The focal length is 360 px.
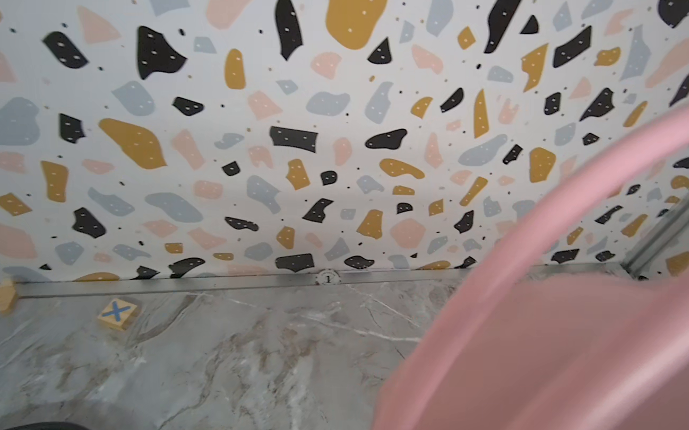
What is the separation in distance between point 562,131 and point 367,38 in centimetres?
28.9

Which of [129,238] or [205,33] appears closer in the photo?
[205,33]

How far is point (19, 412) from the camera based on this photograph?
0.37 metres

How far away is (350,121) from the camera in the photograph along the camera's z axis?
0.42m

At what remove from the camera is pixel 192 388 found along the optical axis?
39.9 centimetres

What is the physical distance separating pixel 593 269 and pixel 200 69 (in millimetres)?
713

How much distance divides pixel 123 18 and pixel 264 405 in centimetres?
36.7

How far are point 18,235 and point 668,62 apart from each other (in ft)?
2.59

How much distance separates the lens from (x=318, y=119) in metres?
0.41

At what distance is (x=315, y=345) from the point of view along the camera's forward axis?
454 mm

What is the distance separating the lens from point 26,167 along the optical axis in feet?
1.30

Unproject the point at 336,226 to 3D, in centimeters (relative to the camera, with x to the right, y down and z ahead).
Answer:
(-1.0, 1.9, 51.6)

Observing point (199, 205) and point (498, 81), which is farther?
point (199, 205)

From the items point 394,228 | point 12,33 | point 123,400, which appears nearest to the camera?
point 12,33

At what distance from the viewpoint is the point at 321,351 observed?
1.474 ft

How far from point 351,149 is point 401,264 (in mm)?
226

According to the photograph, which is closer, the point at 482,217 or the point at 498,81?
the point at 498,81

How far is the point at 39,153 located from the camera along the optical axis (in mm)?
390

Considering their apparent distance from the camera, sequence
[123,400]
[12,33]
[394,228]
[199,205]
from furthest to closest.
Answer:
[394,228]
[199,205]
[123,400]
[12,33]

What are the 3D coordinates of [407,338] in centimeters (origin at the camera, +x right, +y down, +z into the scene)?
(8.9, 16.3, 47.8)

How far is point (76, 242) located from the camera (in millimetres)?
464

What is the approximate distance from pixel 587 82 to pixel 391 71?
246 mm

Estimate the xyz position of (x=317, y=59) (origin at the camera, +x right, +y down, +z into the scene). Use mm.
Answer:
(-25, -138, 374)
